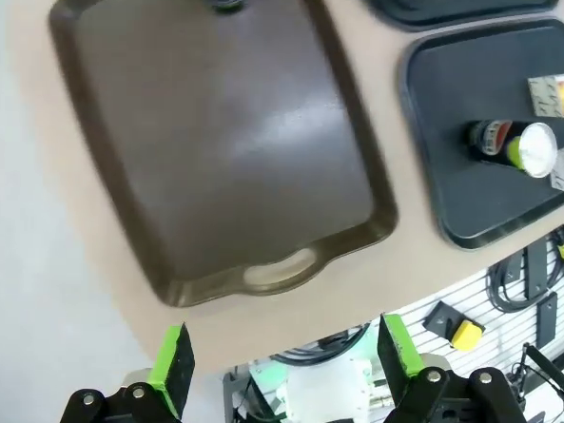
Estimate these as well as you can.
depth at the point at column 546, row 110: 0.34 m
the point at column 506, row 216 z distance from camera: 0.39 m
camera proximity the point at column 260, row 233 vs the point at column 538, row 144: the point at column 538, row 144
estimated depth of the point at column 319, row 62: 0.33 m
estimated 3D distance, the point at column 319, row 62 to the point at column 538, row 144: 0.23 m
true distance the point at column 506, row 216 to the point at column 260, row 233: 0.32 m
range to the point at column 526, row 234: 0.40 m
